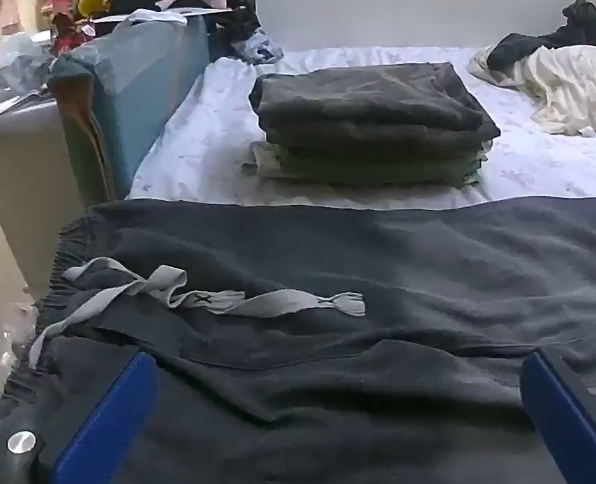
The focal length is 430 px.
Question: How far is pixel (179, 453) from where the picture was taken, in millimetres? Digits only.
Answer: 268

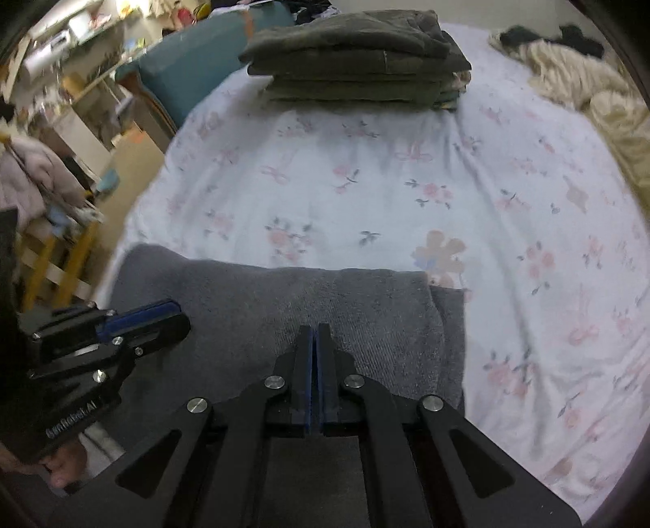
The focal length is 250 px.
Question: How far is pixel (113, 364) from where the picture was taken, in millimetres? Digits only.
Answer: 88

